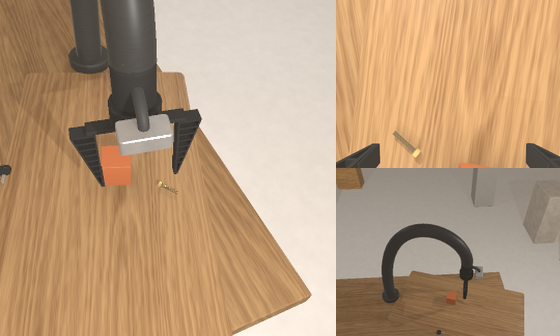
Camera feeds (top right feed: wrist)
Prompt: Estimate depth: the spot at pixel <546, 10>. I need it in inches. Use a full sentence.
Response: The depth of the spot at pixel <546, 10> is 7.6 inches.

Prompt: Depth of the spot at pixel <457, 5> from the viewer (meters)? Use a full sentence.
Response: The spot at pixel <457, 5> sits 0.199 meters from the camera.

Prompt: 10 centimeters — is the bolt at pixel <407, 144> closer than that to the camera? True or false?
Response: false

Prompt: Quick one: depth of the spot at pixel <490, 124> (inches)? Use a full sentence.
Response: The spot at pixel <490, 124> appears at a camera distance of 8.0 inches.

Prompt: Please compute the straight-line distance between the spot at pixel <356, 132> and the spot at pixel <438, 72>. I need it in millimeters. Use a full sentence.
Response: A string stretched from the spot at pixel <356, 132> to the spot at pixel <438, 72> would measure 115 millimeters.

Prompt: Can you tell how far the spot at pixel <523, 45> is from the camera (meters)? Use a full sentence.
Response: The distance between the lens and the spot at pixel <523, 45> is 0.197 meters.

